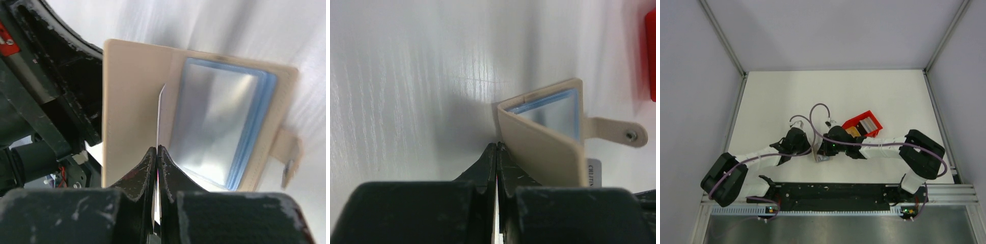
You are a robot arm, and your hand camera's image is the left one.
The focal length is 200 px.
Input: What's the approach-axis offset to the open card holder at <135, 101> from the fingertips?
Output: 0.021 meters
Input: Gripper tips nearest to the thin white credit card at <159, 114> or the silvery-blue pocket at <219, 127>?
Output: the thin white credit card
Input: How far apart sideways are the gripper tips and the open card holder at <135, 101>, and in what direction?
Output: left by 0.016 meters
